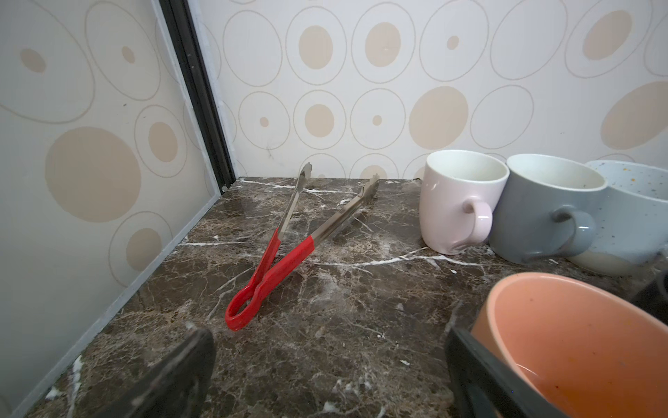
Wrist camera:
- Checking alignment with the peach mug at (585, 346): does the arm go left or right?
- I'm going with right.
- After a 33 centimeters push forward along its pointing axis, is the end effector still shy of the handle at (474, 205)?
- no
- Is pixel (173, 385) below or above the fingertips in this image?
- In the image, pixel (173, 385) is below the fingertips.
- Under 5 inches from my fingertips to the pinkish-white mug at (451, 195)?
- no
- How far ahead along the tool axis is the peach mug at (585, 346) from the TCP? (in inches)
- That'd be 1.2 inches.
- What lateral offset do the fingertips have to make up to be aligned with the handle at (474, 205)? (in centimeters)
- It comes to 13.4 centimeters to the right.
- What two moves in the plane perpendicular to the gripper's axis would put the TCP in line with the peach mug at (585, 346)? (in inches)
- The gripper should go 6.3 inches to the right and 1.9 inches down.
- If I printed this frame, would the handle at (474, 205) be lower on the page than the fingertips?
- No.
